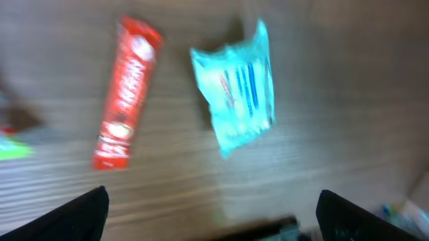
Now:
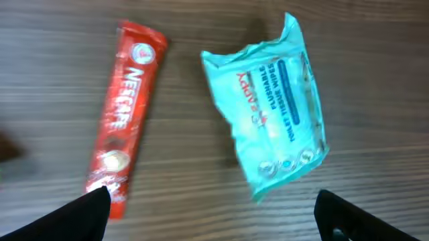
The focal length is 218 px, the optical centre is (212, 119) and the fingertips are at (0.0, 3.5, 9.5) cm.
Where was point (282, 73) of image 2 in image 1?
[250, 71]
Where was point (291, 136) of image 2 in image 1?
[251, 114]
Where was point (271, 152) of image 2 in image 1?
[236, 125]
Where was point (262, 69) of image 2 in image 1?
[236, 68]
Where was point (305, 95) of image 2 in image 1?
[264, 87]
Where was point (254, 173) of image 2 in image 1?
[224, 138]
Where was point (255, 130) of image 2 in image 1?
[227, 110]
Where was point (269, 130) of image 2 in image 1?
[237, 110]
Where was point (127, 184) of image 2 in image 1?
[131, 147]
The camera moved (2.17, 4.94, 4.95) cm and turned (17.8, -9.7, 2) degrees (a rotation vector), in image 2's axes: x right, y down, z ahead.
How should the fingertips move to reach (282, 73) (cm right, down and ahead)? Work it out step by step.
Match in image 1: (250, 71)
Lens distortion: small
Corrected for the turn = (250, 71) rotated by (-17.8, 9.7, -2) degrees = (288, 137)
Parallax in y = 137 − 73 = 64 px
Pixels from centre = 137 − 119 = 18 px
Depth = (focal length × move down − pixels from centre × move ahead) / parallax = (218 × 4.94 − 18 × 4.95) / 64 = (1076.92 − 89.1) / 64 = 987.82 / 64 = 15.4 cm
Right of the camera = (x − centre x) × depth / focal length = (282 − 212) × 15.4 / 218 = 4.9 cm
Down from the camera = (y − centre y) × depth / focal length = (73 − 119) × 15.4 / 218 = -3.2 cm
From the fingertips = (right, down, depth) − fingertips = (4.9, -3.2, 15.4) − (0.0, 3.5, 9.5) = (4.9, -6.7, 5.9) cm
Between the fingers? no
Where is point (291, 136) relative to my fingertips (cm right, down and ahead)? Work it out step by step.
Match in image 1: (251, 114)
Lens distortion: small
Corrected for the turn = (251, 114) rotated by (-17.8, 9.7, -2) degrees = (295, 183)
Parallax in y = 183 − 136 = 47 px
Pixels from centre = 183 − 119 = 64 px
Depth = (focal length × move down − pixels from centre × move ahead) / parallax = (218 × 4.94 − 64 × 4.95) / 47 = (1076.92 − 316.8) / 47 = 760.12 / 47 = 16.2 cm
Right of the camera = (x − centre x) × depth / focal length = (291 − 212) × 16.2 / 218 = 5.9 cm
Down from the camera = (y − centre y) × depth / focal length = (136 − 119) × 16.2 / 218 = 1.3 cm
From the fingertips = (right, down, depth) − fingertips = (5.9, 1.3, 16.2) − (0.0, 3.5, 9.5) = (5.9, -2.2, 6.7) cm
Between the fingers? no
